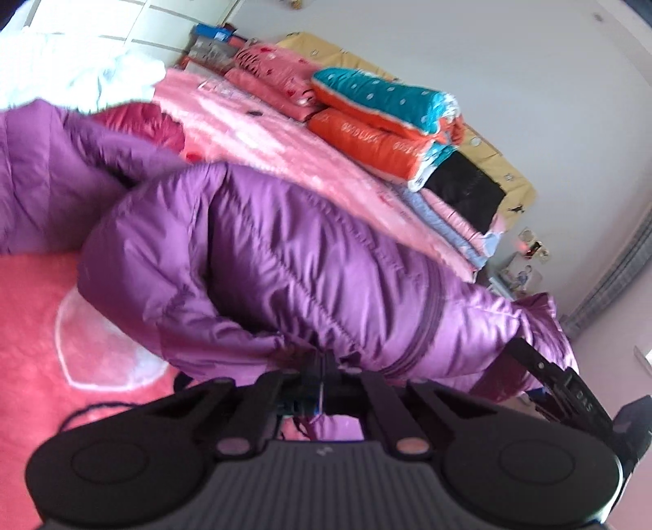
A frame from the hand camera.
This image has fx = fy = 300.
Is pixel x=155, y=269 more distant from the camera than 310 millimetres?
No
Looking at this photo, is pixel x=485, y=132 or pixel x=108, y=115 farther from where the picture was taken? Answer in a sentence.
From the camera's viewpoint, the farther of pixel x=485, y=132 and pixel x=108, y=115 is pixel x=485, y=132.
Which one is more distant from the lens: pixel x=416, y=88 or pixel x=153, y=372? Answer in a sentence.
Between pixel x=416, y=88 and pixel x=153, y=372, the greater distance from the camera belongs to pixel x=416, y=88.
